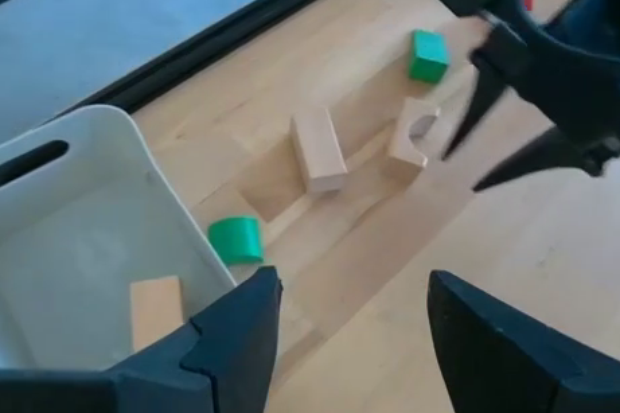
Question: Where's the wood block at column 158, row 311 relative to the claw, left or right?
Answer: left

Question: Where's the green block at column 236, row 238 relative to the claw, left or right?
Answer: left

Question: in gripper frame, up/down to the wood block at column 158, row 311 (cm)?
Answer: down: 8.6 cm

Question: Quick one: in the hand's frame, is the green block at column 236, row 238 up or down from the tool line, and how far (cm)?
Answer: down: 6.7 cm

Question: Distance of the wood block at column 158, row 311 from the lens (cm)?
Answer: 25.7 cm

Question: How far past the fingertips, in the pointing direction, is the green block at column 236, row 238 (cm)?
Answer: 19.1 cm

